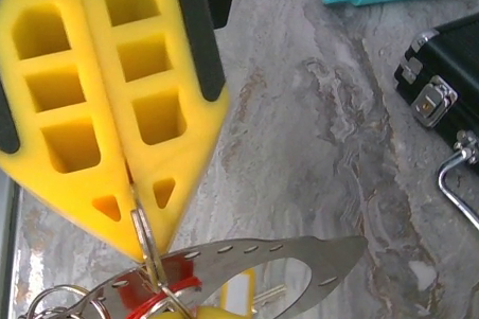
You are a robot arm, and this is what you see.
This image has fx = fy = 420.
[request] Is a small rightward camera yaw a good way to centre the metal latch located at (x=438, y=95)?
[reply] yes
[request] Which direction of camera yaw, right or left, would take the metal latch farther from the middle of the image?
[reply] left
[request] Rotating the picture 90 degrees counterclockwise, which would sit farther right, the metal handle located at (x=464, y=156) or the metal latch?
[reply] the metal handle
